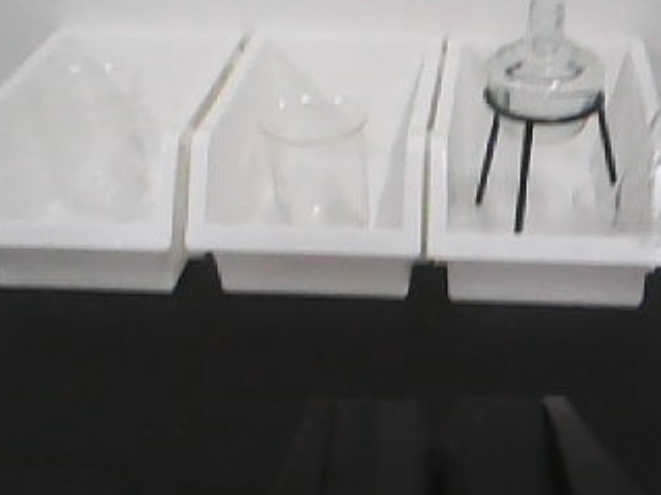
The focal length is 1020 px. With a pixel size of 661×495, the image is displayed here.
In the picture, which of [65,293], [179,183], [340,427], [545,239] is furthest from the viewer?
[65,293]

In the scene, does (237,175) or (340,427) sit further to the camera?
(237,175)

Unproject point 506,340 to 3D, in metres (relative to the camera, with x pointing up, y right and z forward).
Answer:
(-0.061, 0.114, 0.660)

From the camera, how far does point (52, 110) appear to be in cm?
80.0

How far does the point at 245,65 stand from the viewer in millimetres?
788

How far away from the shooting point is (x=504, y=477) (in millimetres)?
101

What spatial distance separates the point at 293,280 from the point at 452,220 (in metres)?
0.122

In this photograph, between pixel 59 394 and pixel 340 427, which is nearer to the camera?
pixel 340 427

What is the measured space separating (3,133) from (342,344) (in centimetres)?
28.7

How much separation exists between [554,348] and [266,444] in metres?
0.192

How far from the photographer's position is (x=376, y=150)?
0.721 m

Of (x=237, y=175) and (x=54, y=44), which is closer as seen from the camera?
(x=237, y=175)

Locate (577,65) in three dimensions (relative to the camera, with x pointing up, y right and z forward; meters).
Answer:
(0.119, 0.160, 0.649)

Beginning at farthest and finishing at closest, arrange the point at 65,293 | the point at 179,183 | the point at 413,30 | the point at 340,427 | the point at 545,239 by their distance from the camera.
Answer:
the point at 413,30
the point at 65,293
the point at 179,183
the point at 545,239
the point at 340,427

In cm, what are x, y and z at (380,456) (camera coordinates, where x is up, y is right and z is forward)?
(-2.1, 0.5, 10.4)

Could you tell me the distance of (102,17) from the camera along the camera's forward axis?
855mm

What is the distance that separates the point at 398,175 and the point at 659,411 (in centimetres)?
22.6

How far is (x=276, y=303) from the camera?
711mm

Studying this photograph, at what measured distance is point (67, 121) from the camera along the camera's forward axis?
811 mm

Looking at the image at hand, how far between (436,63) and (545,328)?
0.756 feet

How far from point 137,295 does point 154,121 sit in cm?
18.2

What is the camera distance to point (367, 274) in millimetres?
691

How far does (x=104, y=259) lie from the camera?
0.715 metres
